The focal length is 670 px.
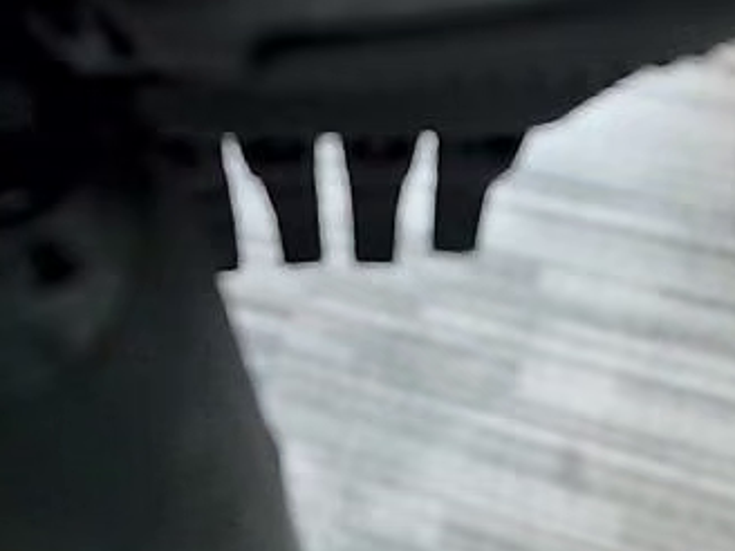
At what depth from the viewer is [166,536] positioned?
68mm

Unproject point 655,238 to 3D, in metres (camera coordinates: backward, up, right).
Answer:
(-0.648, 0.036, 0.276)

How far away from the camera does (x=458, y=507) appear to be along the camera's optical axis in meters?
0.56

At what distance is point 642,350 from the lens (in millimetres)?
602

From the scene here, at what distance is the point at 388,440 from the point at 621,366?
0.708 ft

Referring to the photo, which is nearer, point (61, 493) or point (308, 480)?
point (61, 493)

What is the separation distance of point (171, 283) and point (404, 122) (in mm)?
28

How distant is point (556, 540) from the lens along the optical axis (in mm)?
544

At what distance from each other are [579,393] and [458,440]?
0.374 feet

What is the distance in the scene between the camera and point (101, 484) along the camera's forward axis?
6.2 cm

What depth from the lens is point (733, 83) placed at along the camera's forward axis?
71.3 centimetres

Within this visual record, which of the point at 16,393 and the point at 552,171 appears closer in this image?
the point at 16,393

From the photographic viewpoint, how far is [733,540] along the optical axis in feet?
1.76

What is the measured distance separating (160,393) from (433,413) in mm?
545

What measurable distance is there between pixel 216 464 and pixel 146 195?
2.9 cm

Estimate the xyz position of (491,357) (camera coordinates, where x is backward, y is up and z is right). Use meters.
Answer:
(-0.609, -0.073, 0.112)

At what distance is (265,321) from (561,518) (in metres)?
0.31

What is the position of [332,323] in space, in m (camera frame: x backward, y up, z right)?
(-0.632, -0.045, -0.033)

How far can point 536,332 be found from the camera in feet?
2.02

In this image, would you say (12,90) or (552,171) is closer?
(12,90)

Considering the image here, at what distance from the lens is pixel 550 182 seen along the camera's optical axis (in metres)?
0.68
